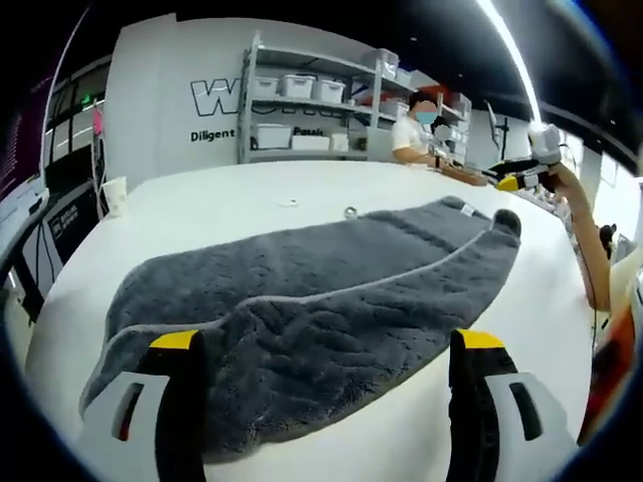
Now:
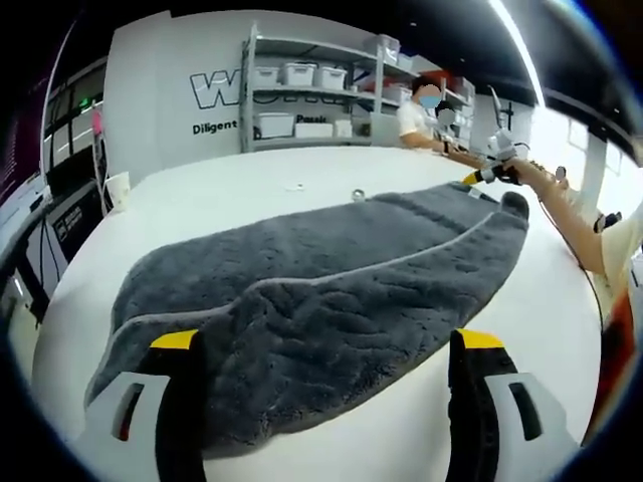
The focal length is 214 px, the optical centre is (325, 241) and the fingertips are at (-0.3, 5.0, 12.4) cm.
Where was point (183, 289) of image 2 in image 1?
[176, 301]
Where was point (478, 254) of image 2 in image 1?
[467, 274]
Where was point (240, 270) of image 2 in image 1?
[232, 286]
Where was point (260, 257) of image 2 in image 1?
[251, 274]
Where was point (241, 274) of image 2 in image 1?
[232, 290]
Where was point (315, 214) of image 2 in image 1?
[307, 231]
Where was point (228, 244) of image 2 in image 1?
[220, 259]
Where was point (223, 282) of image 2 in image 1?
[215, 297]
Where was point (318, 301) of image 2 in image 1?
[307, 319]
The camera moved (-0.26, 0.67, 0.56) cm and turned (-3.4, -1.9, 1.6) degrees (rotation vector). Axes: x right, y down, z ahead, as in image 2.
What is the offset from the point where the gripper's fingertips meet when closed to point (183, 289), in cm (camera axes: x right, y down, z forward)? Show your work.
Match in image 1: (176, 301)
Lens distortion: too large to triangulate
Depth ≈ 15.0 cm
Right of the camera ≈ -12.2 cm
Down from the camera ≈ 4.1 cm
Offset = (right, down, depth) - fingertips = (-12.2, 4.1, 15.0) - (-0.3, 5.0, 12.4) = (-11.9, -0.9, 2.6) cm
If I closed now, would that point be between the fingertips? no
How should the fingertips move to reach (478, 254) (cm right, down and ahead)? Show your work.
Match in image 1: (467, 274)
Lens distortion: too large to triangulate
Depth ≈ 21.3 cm
Right of the camera ≈ 18.8 cm
Down from the camera ≈ 1.6 cm
Offset = (right, down, depth) - fingertips = (18.8, 1.6, 21.3) - (-0.3, 5.0, 12.4) = (19.1, -3.4, 8.9) cm
If I closed now, would that point be between the fingertips? no
